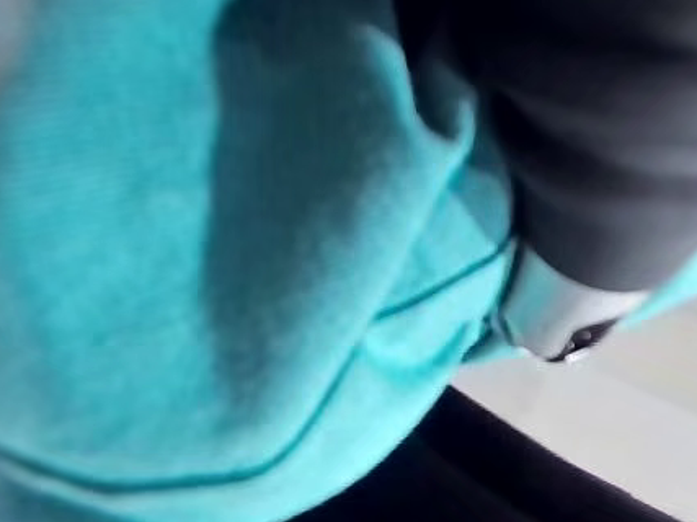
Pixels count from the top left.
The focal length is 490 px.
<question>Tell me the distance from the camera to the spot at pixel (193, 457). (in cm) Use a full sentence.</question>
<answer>The spot at pixel (193, 457) lies at roughly 6.6 cm from the camera.</answer>
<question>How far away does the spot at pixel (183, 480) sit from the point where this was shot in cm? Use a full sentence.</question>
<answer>In this image, the depth of the spot at pixel (183, 480) is roughly 6.9 cm.</answer>
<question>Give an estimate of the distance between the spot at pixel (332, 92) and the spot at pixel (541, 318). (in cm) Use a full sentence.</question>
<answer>The spot at pixel (541, 318) lies at a distance from the spot at pixel (332, 92) of about 5.6 cm.</answer>
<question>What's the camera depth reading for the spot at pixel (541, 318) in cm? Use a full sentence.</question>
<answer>The camera is separated from the spot at pixel (541, 318) by 8.9 cm.</answer>
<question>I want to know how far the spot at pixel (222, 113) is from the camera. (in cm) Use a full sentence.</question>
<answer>The spot at pixel (222, 113) lies at roughly 6.2 cm from the camera.</answer>
